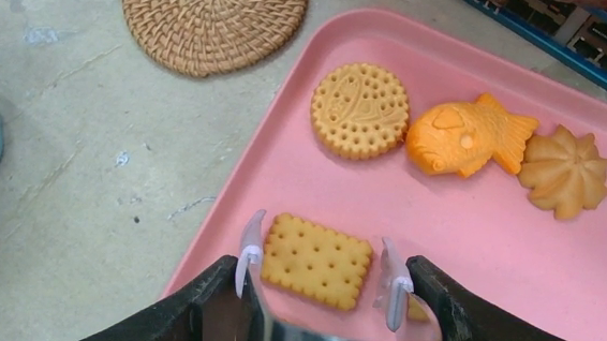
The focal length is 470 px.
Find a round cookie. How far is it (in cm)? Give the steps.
Position in the image: (359, 110)
Endpoints: (310, 111), (409, 111)
Apparent span = 409 - 310 = 99 px
True span ≈ 4.7 cm
Distance from the camera = focal length * true span / apparent span = 470 * 4.7 / 99 = 22.3 cm
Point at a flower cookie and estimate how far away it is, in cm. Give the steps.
Position in the image: (565, 173)
Endpoints: (549, 134), (581, 210)
Apparent span = sqrt((581 - 549)^2 + (210 - 134)^2) = 82 px
True span ≈ 3.8 cm
Distance from the camera = focal length * true span / apparent span = 470 * 3.8 / 82 = 21.8 cm
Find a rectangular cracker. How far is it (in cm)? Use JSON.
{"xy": [317, 260], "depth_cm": 20.8}
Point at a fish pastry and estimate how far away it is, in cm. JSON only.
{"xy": [465, 138], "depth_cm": 21.2}
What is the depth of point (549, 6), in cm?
21.8
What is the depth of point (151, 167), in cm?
23.0
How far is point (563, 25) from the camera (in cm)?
22.2
